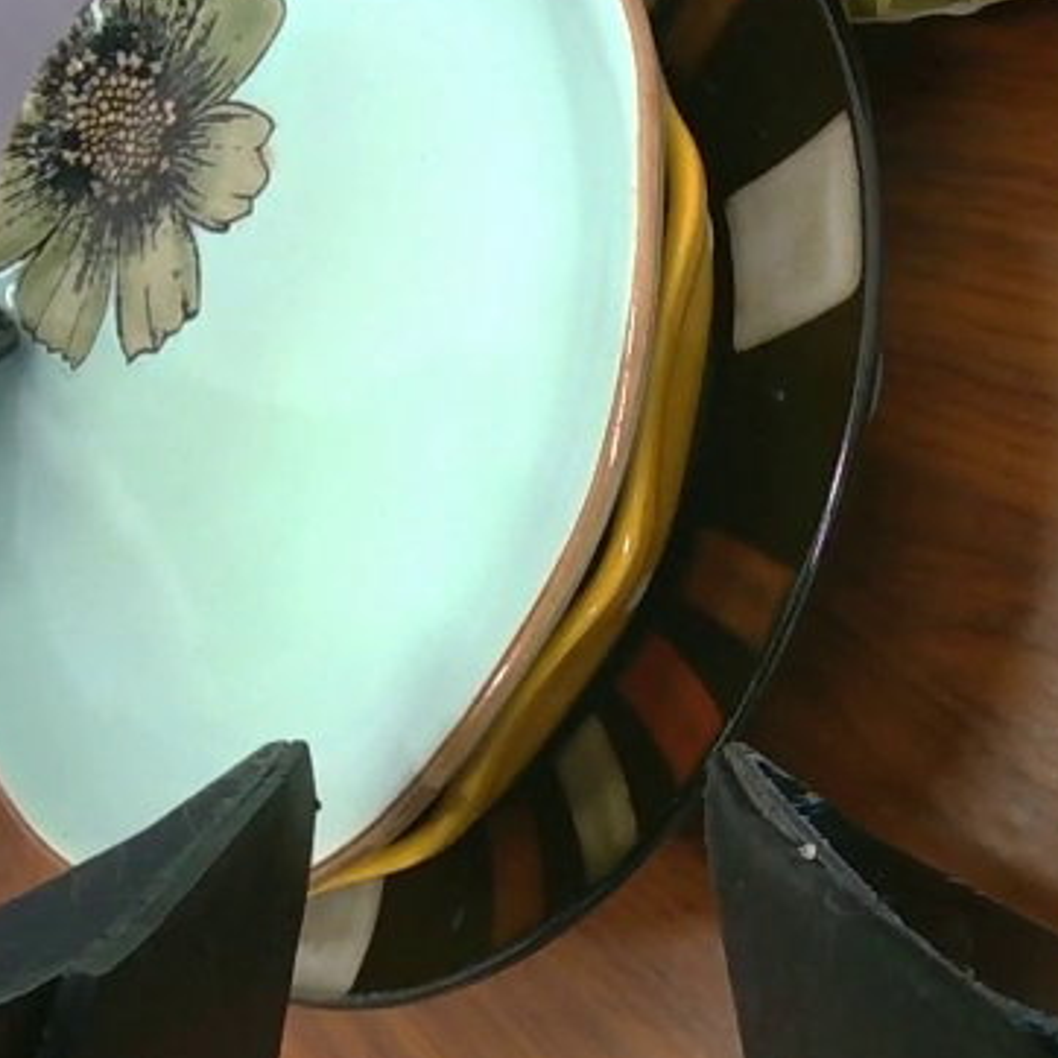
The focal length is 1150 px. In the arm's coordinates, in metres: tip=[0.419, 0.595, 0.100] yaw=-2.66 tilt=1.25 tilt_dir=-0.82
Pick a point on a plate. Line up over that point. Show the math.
Plate: at (320, 246)
Where the gripper would land: (586, 782)
Gap right in the picture ≈ -0.047 m
Gap up in the picture ≈ 0.100 m
Picture right, in the arm's axes = (cos(yaw), sin(yaw)) = (cos(-2.66), sin(-2.66)) = (-0.886, -0.463)
Picture up, in the arm's axes = (-sin(yaw), cos(yaw)) = (0.463, -0.886)
Move = gap right * picture right + gap up * picture up = -0.047 * (-0.886, -0.463) + 0.100 * (0.463, -0.886) = (0.088, -0.067) m
New position = tip + move = (0.419, 0.595) + (0.088, -0.067) = (0.507, 0.528) m
Distance to move = sqrt(0.088^2 + (-0.067)^2) = 0.111 m
Lined up to begin with (within 0.02 m)? 0.111 >= 0.02, so no
